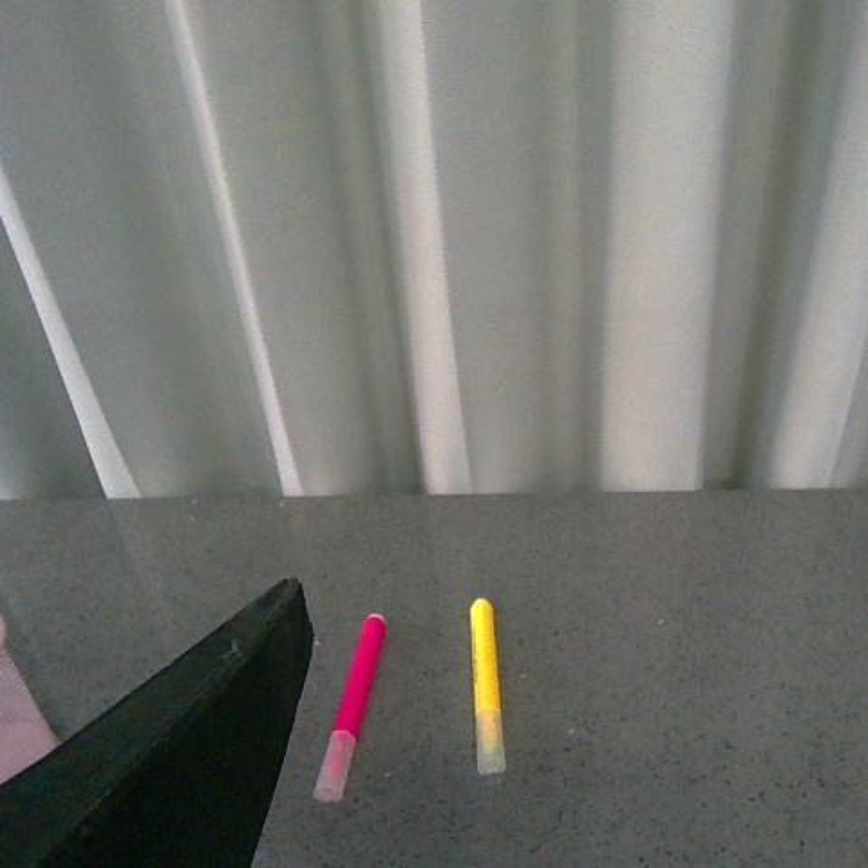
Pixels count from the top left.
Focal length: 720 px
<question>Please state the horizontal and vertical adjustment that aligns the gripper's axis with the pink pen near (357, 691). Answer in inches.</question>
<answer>It's 4.7 inches left and 11.2 inches down in the gripper's frame.</answer>
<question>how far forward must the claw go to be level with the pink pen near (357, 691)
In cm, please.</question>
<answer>Estimated 23.0 centimeters.</answer>
